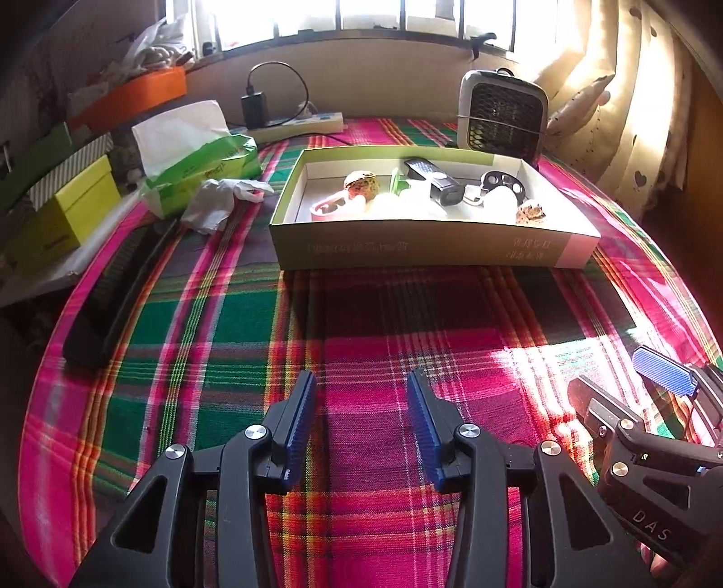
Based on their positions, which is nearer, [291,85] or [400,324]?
[400,324]

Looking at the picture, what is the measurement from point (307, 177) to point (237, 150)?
4.04 inches

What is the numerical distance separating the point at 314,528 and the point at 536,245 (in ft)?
0.669

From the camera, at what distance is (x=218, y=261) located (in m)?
0.190

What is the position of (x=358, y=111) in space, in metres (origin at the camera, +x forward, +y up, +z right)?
(0.512, 0.441, -0.007)

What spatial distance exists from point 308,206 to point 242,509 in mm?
225

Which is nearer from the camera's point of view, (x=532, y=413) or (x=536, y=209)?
(x=532, y=413)

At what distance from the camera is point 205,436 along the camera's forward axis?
0.109 metres

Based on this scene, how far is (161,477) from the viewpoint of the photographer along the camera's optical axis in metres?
0.051

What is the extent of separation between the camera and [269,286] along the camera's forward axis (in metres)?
0.170

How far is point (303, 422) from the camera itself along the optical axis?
0.089 meters

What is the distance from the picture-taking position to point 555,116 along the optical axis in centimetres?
36.7

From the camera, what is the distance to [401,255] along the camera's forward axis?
0.166m

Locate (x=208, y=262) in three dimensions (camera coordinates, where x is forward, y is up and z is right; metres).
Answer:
(0.190, 0.035, -0.118)

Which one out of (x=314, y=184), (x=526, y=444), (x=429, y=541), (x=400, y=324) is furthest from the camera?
(x=314, y=184)

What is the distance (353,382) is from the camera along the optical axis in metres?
0.129

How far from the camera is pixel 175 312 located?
159mm

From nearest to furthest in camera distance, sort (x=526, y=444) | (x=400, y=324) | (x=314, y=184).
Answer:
(x=526, y=444), (x=400, y=324), (x=314, y=184)

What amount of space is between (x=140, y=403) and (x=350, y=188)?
8.57 inches

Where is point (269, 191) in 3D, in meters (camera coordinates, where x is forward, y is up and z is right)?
(0.230, 0.107, -0.084)

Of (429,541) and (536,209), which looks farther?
(536,209)

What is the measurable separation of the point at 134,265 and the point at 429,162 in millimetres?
290

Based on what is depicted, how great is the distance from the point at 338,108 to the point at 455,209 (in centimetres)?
47.4
